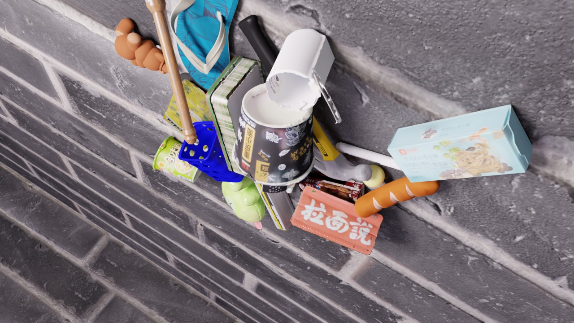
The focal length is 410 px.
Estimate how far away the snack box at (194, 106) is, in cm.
87.7
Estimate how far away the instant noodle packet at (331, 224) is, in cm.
87.1
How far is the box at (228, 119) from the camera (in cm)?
74.0
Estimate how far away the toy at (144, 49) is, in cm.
80.4
